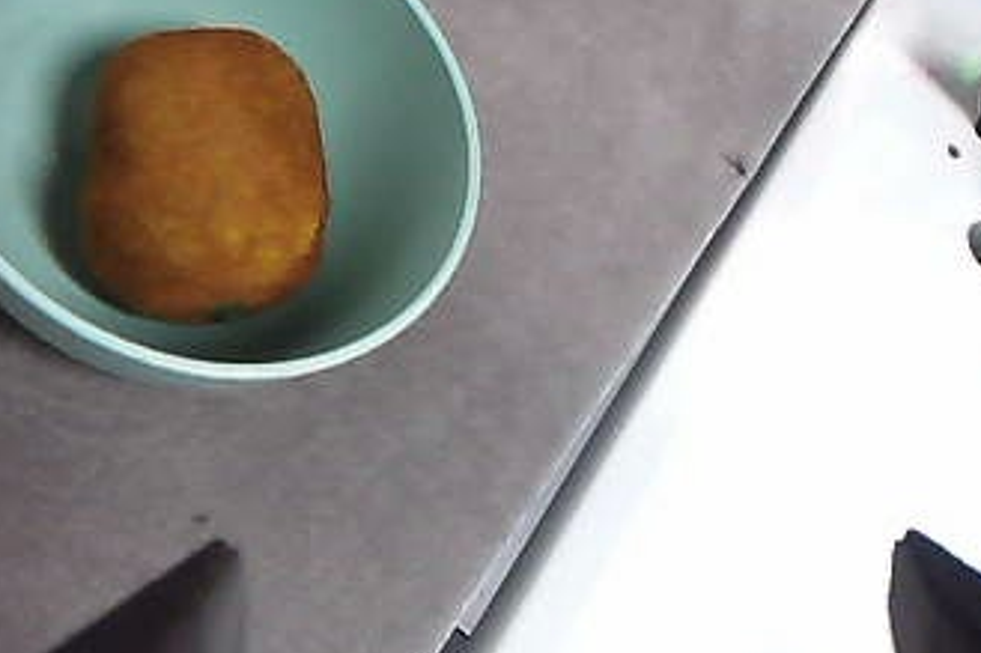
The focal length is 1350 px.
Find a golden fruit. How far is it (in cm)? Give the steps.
Location: (204, 171)
Edges: (187, 32), (213, 320)
Apparent size = √((213 - 187)² + (320 - 32)²) = 289 px
Actual size ≈ 6.5 cm
Distance = focal length × actual size / apparent size = 1350 × 6.5 / 289 = 30.4 cm
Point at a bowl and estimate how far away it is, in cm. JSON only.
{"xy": [380, 73], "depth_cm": 32.8}
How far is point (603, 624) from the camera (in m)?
0.348
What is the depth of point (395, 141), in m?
0.326
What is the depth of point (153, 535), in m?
0.302
